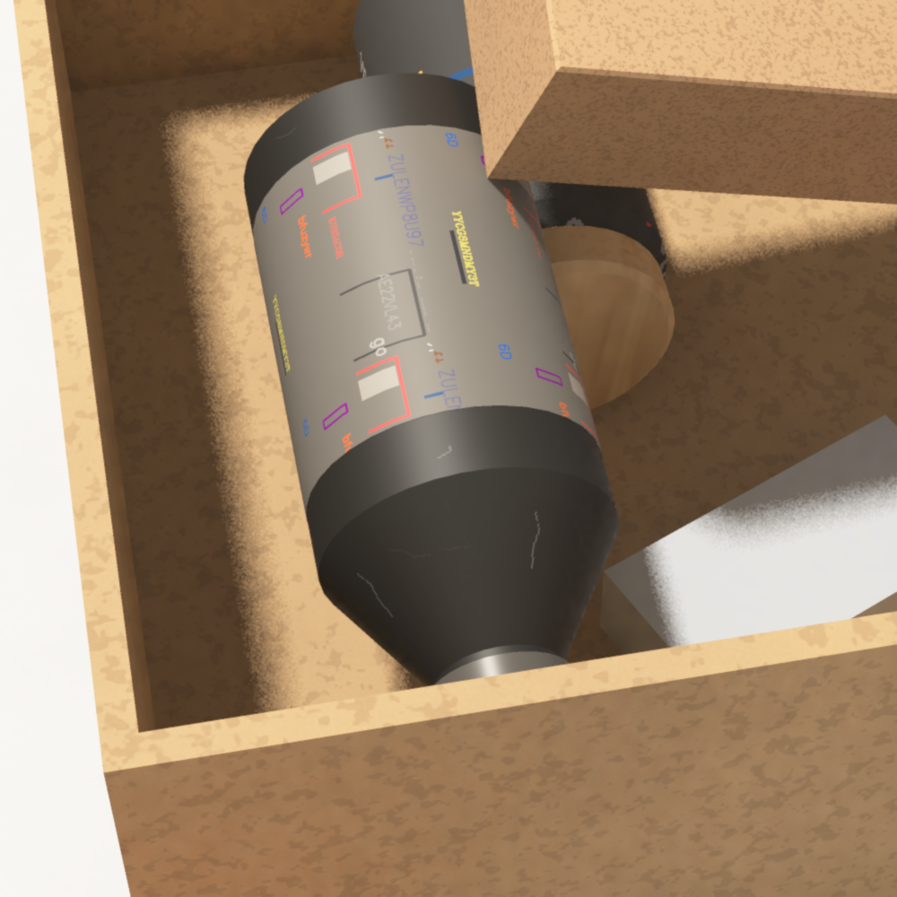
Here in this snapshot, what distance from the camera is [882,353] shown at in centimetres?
63.1

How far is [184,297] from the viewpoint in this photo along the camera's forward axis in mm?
644

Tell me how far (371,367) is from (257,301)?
0.493 ft

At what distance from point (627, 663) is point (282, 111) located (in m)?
0.295

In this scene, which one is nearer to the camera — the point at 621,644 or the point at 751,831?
the point at 751,831

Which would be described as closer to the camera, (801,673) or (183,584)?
(801,673)

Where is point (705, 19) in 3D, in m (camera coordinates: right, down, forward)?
(0.053, -0.088, 0.507)

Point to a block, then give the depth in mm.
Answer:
[770, 554], 565 mm

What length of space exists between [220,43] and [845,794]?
311 millimetres

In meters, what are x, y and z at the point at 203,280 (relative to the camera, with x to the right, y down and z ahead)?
(-0.064, -0.044, 0.648)

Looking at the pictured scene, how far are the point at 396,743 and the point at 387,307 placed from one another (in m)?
0.108

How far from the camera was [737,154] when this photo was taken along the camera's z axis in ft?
1.739

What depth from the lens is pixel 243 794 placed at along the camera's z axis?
0.435 m

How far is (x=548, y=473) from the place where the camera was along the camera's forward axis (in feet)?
1.597

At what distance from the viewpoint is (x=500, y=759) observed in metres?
0.442

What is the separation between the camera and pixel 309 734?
1.395 feet

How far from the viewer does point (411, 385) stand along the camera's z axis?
0.493 meters

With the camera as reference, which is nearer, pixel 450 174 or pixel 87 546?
pixel 87 546
